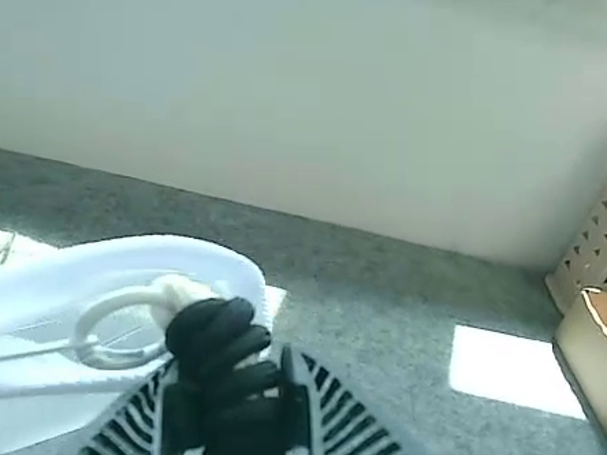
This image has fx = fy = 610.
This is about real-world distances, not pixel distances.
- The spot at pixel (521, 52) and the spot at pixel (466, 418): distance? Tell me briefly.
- Straight line: 0.281 m.
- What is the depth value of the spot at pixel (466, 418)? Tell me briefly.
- Looks like 0.394 m.
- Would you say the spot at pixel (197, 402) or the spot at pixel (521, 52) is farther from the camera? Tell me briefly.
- The spot at pixel (521, 52) is the farther one.
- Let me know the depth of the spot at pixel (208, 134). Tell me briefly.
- It's roughly 0.506 m from the lens.
